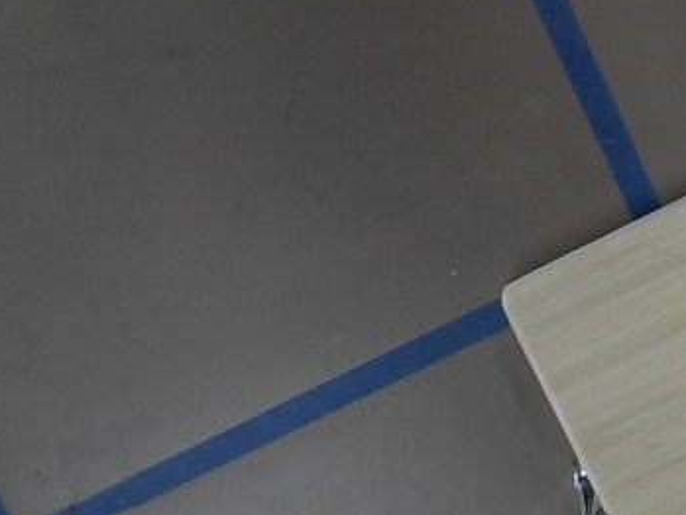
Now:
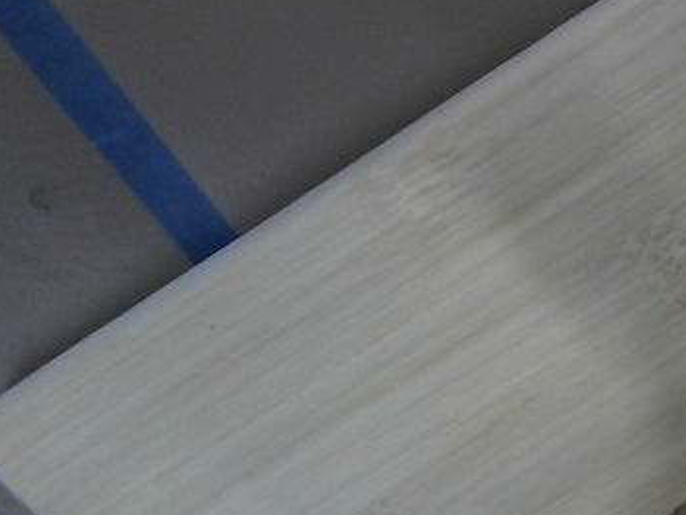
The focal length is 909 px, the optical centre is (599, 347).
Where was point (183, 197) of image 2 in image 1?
[639, 178]
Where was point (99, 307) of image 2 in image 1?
[577, 236]
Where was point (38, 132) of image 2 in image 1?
[573, 132]
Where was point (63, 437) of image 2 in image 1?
[553, 304]
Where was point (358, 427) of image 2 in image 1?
out of view
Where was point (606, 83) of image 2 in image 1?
out of view
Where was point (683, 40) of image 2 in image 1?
out of view
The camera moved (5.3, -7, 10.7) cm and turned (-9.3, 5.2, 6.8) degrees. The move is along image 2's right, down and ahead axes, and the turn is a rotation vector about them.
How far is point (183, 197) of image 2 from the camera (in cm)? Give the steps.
Match in image 1: (639, 178)
Lens distortion: small
With the camera's turn undone = (639, 178) rotated by (9.3, -5.2, -6.8) degrees = (526, 20)
Disparity in x = 526 − 183 = 343 px
Pixels from centre = 526 − 599 = -73 px
Depth = (focal length × move right − pixels from centre × move ahead) ÷ disparity = (909 × 5.3 − (-73) × 10.7) ÷ 343 = (4817.7 − (-781.1)) ÷ 343 = 5598.8 ÷ 343 = 16.3 cm
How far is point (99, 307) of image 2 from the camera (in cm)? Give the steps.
Match in image 1: (577, 236)
Lens distortion: small
With the camera's turn undone = (577, 236) rotated by (9.3, -5.2, -6.8) degrees = (469, 89)
Disparity in x = 469 − 99 = 370 px
Pixels from centre = 469 − 599 = -130 px
Depth = (focal length × move right − pixels from centre × move ahead) ÷ disparity = (909 × 5.3 − (-130) × 10.7) ÷ 370 = (4817.7 − (-1391)) ÷ 370 = 6208.7 ÷ 370 = 16.8 cm
